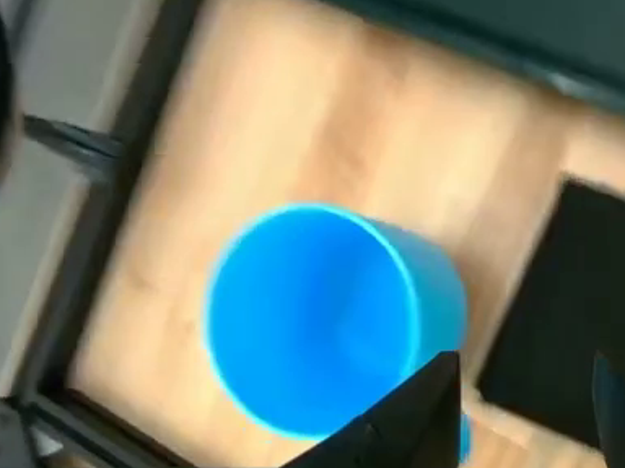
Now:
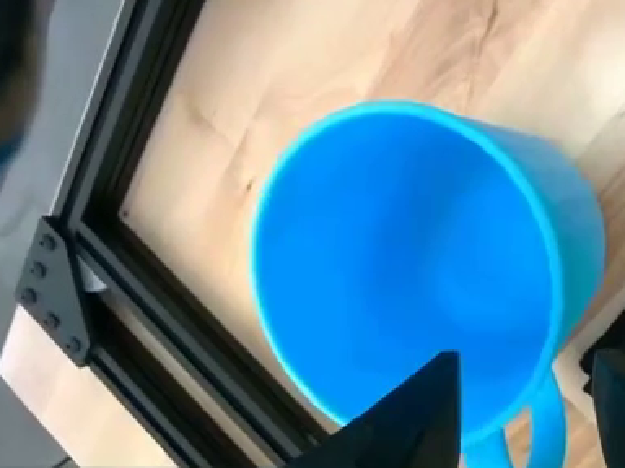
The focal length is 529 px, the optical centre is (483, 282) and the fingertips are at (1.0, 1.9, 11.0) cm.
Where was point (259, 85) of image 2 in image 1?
[191, 246]
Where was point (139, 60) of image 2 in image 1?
[80, 257]
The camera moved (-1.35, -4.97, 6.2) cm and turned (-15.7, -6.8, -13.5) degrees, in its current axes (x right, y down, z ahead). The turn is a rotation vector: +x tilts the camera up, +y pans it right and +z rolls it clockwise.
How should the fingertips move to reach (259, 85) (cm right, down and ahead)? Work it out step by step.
In image 1: (191, 246)
Lens distortion: small
Without the rotation = (191, 246) rotated by (15.7, 6.8, 13.5) degrees = (284, 38)
Disparity in y = 38 − 85 = -47 px
Pixels from centre = 38 − 282 = -244 px
Depth = (focal length × move down − pixels from centre × move ahead) ÷ disparity = (529 × (-4.97) − (-244) × 6.2) ÷ (-47) = (-2629.13 − (-1512.8)) ÷ (-47) = -1116.33 ÷ (-47) = 23.8 cm
Right of the camera ≈ -10.2 cm
Down from the camera ≈ -9.0 cm
From the fingertips = (right, down, depth) − fingertips = (-10.2, -9.0, 23.8) − (1.0, 1.9, 11.0) = (-11.2, -10.9, 12.8) cm
Between the fingers? no
